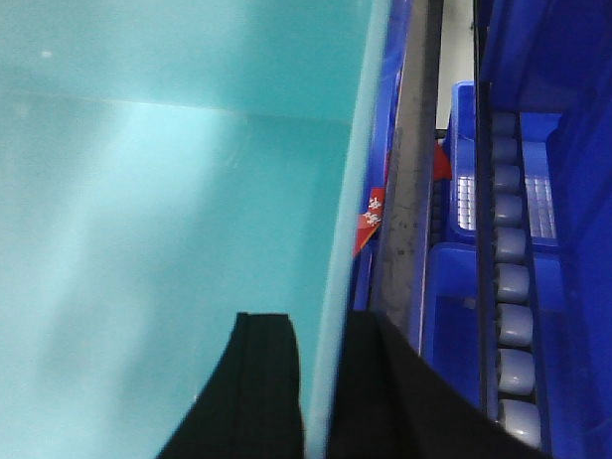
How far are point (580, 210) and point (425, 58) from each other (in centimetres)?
19.6

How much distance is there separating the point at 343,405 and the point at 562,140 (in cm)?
43.8

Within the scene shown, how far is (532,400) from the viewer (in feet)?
1.11

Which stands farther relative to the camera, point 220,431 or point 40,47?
point 40,47

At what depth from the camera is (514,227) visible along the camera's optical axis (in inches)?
16.64

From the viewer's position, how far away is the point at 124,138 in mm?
228

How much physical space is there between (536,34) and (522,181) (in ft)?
0.42

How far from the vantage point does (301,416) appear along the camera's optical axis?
3.11 inches

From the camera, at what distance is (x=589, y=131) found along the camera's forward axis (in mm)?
384

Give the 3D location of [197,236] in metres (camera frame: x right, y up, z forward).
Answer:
(-0.048, -0.003, 0.217)

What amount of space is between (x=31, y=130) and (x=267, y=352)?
0.20 meters

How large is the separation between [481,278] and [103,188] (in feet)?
0.96

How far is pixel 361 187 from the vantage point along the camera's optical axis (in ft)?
0.40

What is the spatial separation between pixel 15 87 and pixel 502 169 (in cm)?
39.2

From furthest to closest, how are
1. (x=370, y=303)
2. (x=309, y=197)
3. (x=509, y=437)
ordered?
(x=370, y=303) > (x=309, y=197) > (x=509, y=437)

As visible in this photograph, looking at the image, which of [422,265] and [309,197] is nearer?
[309,197]

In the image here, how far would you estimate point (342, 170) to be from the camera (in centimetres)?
22.6

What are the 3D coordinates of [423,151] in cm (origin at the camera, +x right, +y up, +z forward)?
(9.9, 6.6, 41.1)

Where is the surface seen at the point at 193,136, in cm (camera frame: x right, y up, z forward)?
(-5.3, 4.4, 22.8)

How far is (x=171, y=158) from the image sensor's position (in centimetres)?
22.4

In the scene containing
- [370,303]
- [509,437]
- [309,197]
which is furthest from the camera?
[370,303]

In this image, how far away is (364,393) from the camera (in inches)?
3.47

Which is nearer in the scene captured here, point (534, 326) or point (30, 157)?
point (30, 157)
